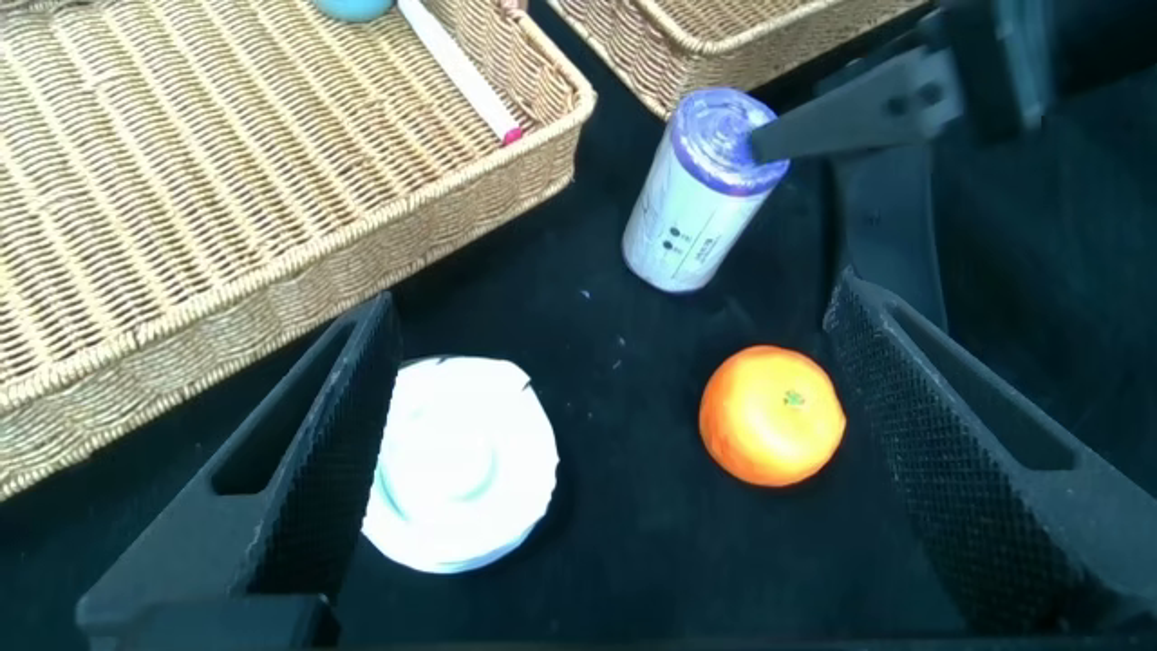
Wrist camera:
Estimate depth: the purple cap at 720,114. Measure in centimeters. ~29.4 centimeters
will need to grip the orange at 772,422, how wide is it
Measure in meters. ~0.070 meters
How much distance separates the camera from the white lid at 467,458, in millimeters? ~280 millimeters
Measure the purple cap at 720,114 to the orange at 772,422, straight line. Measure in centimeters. ~15.8 centimeters
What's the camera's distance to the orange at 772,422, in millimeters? ~295 millimeters
